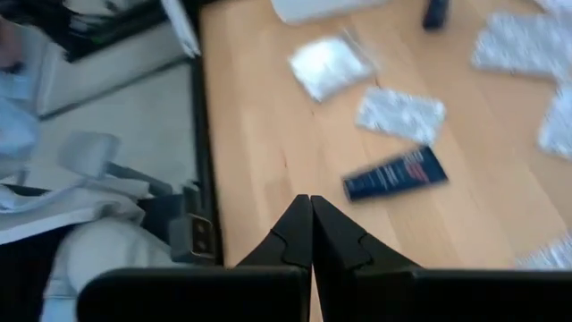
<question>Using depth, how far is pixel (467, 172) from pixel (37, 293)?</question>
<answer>roughly 712 millimetres</answer>
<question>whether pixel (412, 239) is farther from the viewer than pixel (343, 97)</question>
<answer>no</answer>
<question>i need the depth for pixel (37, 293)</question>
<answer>roughly 522 millimetres</answer>
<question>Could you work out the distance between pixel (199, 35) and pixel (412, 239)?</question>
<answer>roughly 465 millimetres</answer>
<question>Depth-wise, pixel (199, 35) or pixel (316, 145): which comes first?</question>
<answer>pixel (316, 145)</answer>
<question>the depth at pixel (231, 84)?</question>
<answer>roughly 442 millimetres</answer>
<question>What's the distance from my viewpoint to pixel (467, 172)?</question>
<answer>roughly 295 millimetres</answer>
